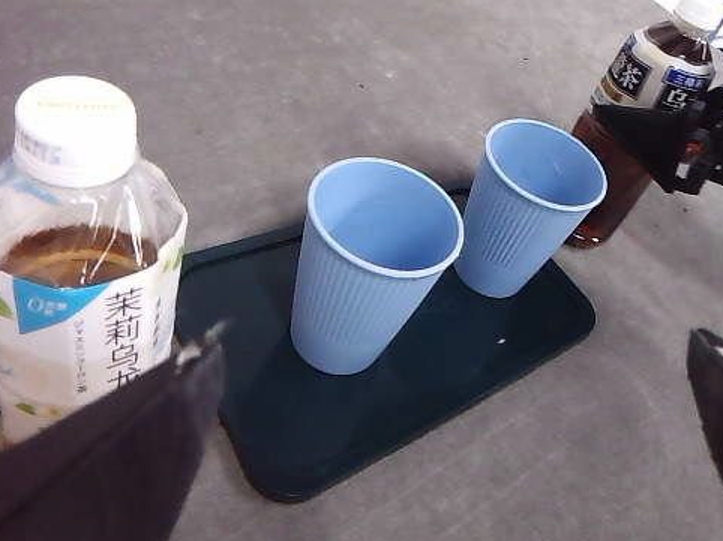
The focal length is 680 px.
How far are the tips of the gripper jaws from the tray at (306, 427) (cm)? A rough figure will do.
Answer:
about 28 cm
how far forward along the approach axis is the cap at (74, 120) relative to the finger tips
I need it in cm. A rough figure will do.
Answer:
about 8 cm
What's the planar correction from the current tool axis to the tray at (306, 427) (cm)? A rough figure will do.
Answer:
left by 8 cm, then down by 18 cm
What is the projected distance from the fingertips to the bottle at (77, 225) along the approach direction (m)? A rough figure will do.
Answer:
about 0.08 m
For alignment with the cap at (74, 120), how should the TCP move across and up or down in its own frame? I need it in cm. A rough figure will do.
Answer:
left by 11 cm, then up by 2 cm
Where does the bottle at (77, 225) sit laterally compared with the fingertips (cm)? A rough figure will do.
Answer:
left by 11 cm
